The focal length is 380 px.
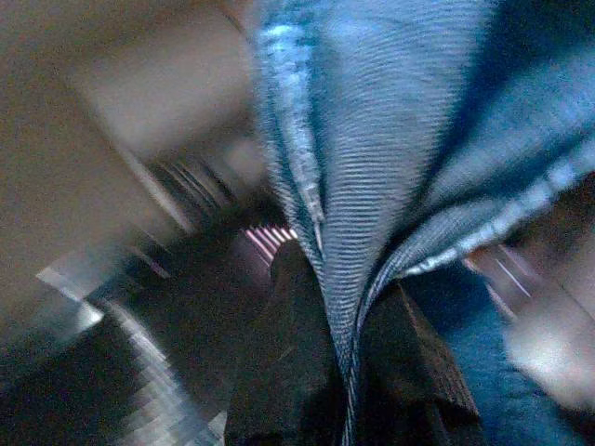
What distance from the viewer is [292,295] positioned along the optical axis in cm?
6.7

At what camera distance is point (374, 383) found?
0.200 ft

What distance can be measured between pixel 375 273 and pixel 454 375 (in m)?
0.021

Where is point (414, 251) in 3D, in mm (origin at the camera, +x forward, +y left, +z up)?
(71, -21, -6)

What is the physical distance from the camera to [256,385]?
58 mm

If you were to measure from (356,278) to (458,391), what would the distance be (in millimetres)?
24

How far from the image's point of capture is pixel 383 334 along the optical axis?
64 mm

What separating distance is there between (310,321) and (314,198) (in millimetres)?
23

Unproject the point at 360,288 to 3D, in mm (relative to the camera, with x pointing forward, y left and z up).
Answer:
(66, -10, -12)

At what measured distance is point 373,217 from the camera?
6.7 cm

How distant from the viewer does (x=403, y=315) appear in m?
0.065

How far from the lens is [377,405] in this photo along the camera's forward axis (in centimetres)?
6.0

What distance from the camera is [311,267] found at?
73 mm

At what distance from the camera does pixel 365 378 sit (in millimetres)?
63

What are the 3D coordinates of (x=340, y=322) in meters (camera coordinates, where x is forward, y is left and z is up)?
(0.065, -0.007, -0.017)
